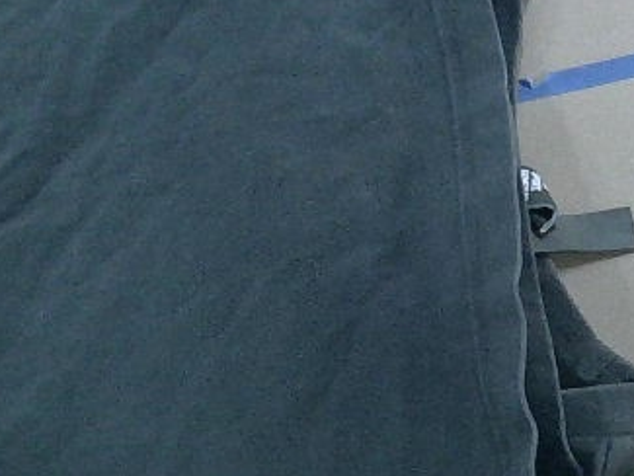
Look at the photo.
**Tell me how far into the scene the spot at pixel (174, 326) sits, measured from the camera. Tell me briefly.**
Maybe 341 mm.

**Guess how far the spot at pixel (166, 172) is from the lens. Answer in a sentence.**
Its depth is about 373 mm.

**Check whether the distance from the camera to the spot at pixel (30, 116) exceeds 300 mm. Write 1 for yes and 0 for no.**
1

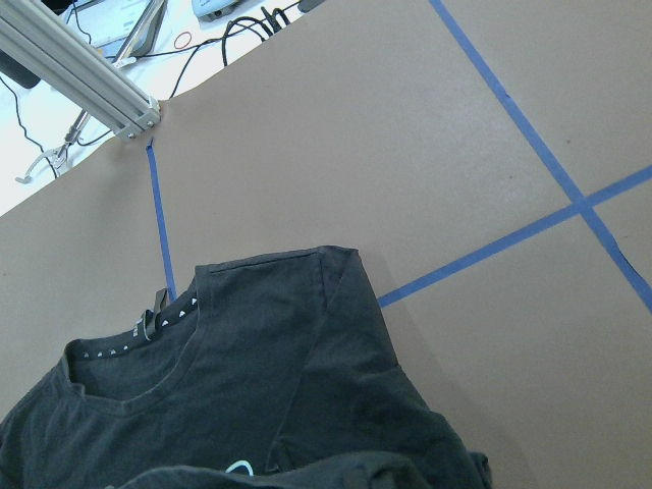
**Tell me how far into the scene the spot at pixel (159, 440) sits, measured from the camera. Tell me briefly.**
Maybe 451 mm.

**Guess how far the spot at pixel (381, 354) is from the lens. Answer in a sentence.**
Its depth is about 386 mm.

**Check whether the distance from the camera to the spot at pixel (136, 157) exceeds 1000 mm. Write 1 for yes and 0 for no.**
0

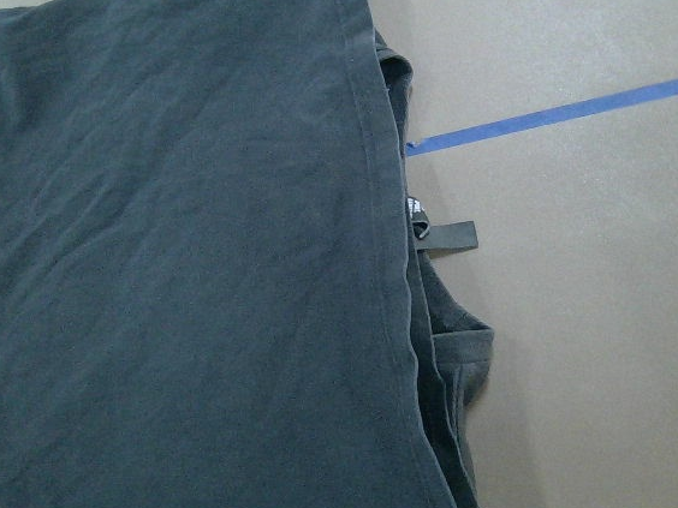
**Tell me how far into the scene the spot at pixel (677, 378) sits, measured from the camera. Tell me briefly.**
Maybe 257 mm.

**Guess how far the spot at pixel (604, 335) is from the lens. Answer in a sentence.**
Its depth is about 274 mm.

**Check whether the distance from the camera to the spot at pixel (66, 441) exceeds 800 mm. Write 1 for yes and 0 for no.**
0

